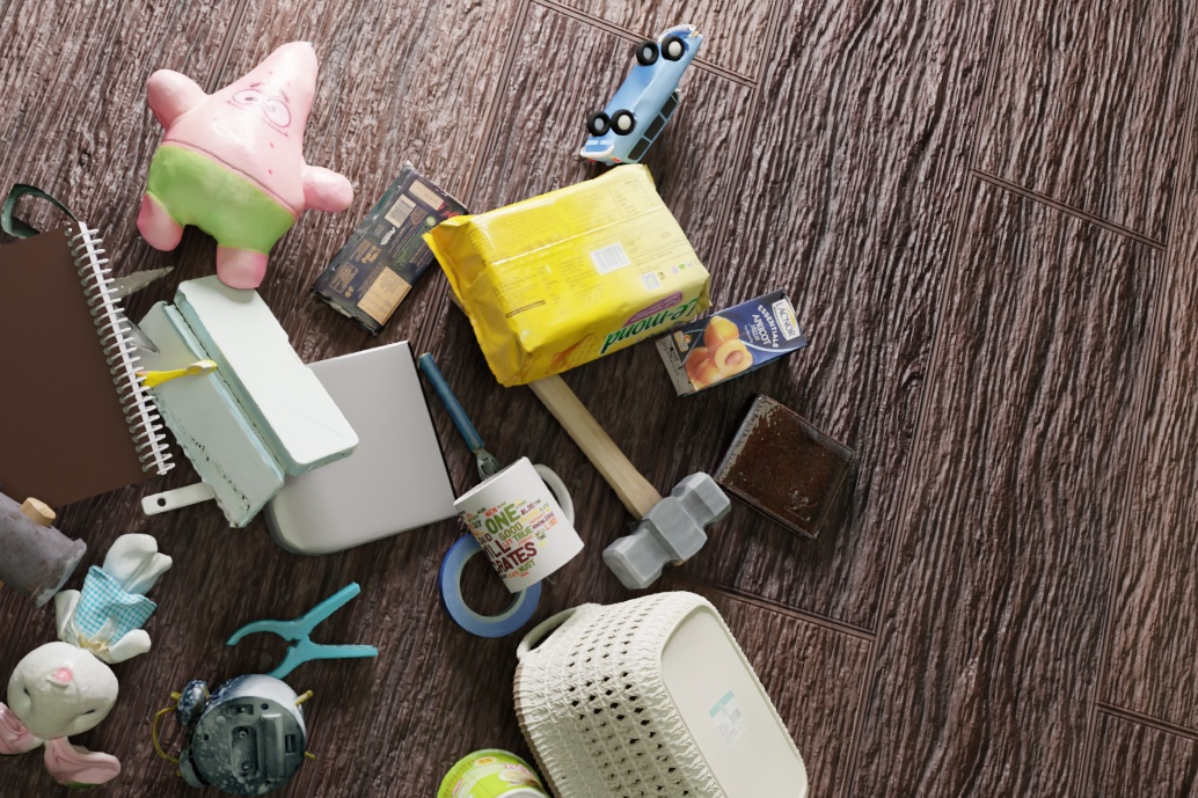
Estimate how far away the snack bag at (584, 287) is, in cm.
94.5
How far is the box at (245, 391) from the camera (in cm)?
87.7
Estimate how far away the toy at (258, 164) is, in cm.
91.0
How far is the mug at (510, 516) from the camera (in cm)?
91.3
